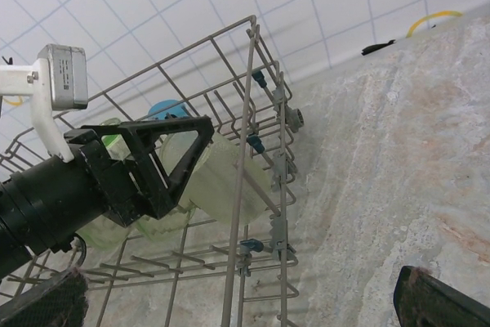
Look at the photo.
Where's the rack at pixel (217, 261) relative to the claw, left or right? left
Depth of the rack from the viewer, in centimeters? 39.3
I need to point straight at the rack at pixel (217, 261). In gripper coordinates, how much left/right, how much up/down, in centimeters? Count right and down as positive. [-2.3, 20.2]
